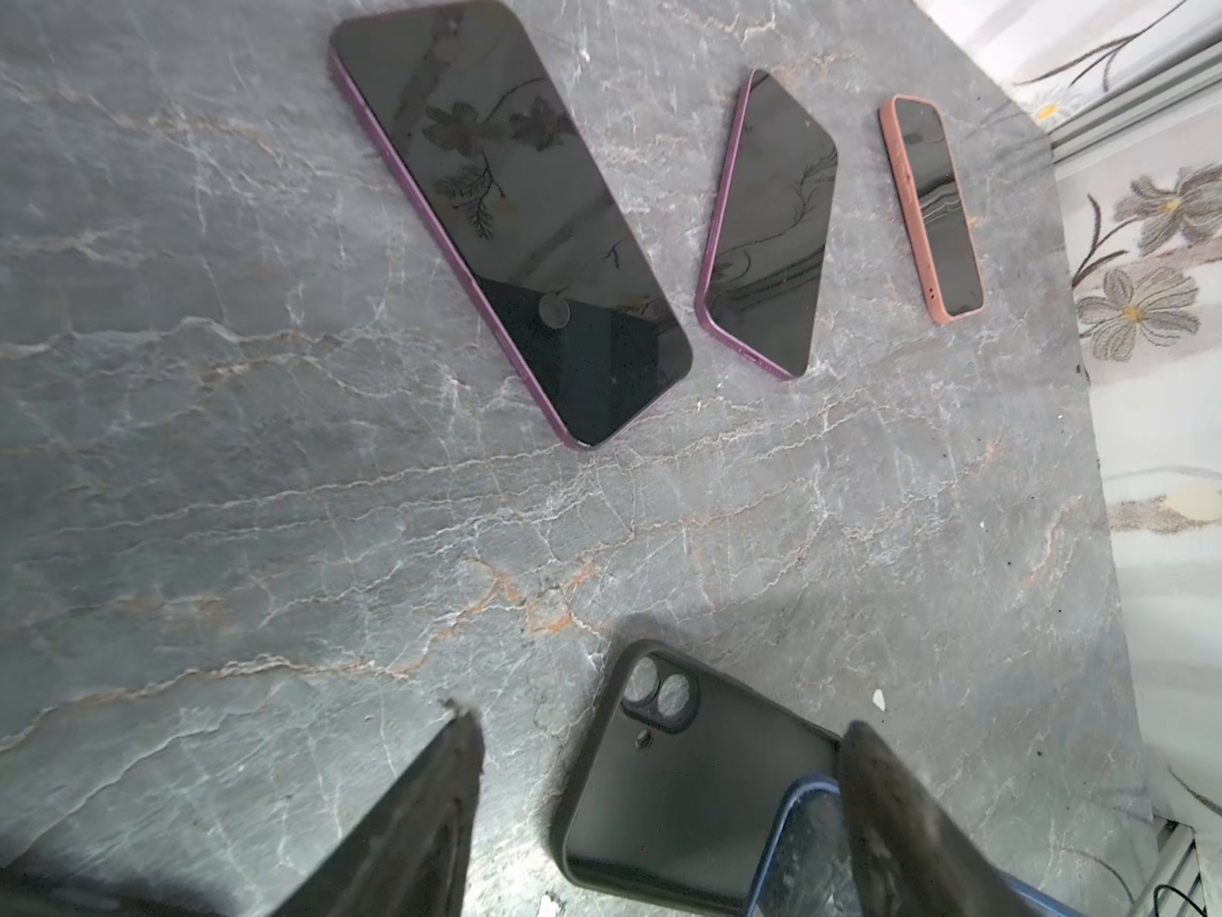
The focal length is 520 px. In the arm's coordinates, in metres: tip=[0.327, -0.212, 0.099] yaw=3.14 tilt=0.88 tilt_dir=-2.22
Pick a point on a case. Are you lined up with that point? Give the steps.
Case: pixel (674, 791)
Where the gripper would land, going straight down: (488, 664)
Gap right in the picture ≈ 0.073 m
Gap up in the picture ≈ -0.052 m
Picture right, in the arm's axes = (cos(yaw), sin(yaw)) = (cos(3.14), sin(3.14)) = (-1.000, 0.002)
Picture up, in the arm's axes = (-sin(yaw), cos(yaw)) = (-0.002, -1.000)
Move = gap right × picture right + gap up × picture up = 0.073 × (-1.000, 0.002) + (-0.052) × (-0.002, -1.000) = (-0.073, 0.052) m
Target = tip + move = (0.327, -0.212) + (-0.073, 0.052) = (0.254, -0.160) m
Distance to move = √((-0.073)² + 0.052²) = 0.090 m
Lined up (within 0.02 m)? 0.090 ≥ 0.02, so no
